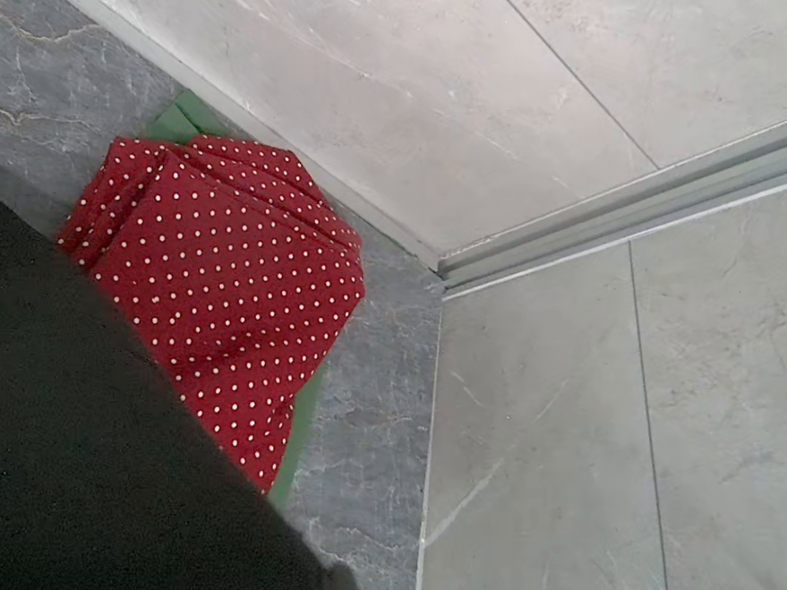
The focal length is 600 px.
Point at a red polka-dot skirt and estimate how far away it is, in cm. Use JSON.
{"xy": [205, 231], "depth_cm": 40.1}
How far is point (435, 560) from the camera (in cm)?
58.0
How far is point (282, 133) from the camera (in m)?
0.580
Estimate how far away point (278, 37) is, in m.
0.495
